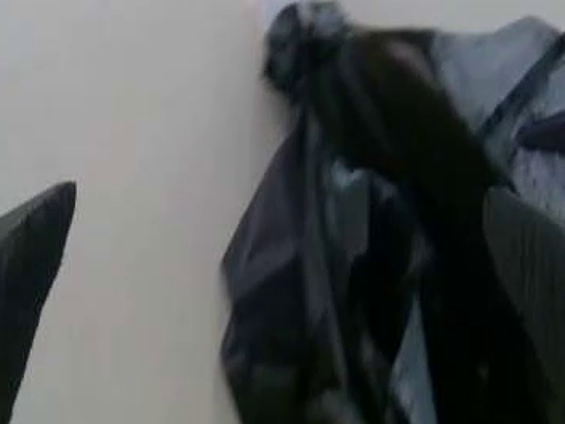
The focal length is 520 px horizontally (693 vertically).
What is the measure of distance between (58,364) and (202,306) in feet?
0.39

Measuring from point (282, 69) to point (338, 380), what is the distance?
0.638 ft

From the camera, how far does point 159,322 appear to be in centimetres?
42.4

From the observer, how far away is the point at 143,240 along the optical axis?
1.376 ft

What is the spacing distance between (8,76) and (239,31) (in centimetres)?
19.1

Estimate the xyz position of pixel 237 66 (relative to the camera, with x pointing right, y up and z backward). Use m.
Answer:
(-0.039, 0.095, -0.448)

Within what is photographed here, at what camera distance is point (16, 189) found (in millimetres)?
385

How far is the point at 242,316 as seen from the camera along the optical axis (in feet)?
1.40

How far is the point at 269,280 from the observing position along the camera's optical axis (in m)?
0.42

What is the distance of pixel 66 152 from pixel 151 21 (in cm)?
10.7

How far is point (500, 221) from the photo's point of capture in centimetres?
12.2

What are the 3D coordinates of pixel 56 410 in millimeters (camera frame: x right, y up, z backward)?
(-178, -118, -394)

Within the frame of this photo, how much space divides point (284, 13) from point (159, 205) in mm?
163

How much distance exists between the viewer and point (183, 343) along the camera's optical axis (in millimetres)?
430

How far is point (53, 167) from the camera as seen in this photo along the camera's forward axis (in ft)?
1.30

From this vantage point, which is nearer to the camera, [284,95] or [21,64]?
[21,64]

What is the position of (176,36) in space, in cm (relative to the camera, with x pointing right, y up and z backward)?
(-8.9, 11.1, -43.0)

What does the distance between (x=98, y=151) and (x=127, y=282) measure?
0.274 ft

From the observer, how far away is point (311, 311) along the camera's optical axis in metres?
0.41
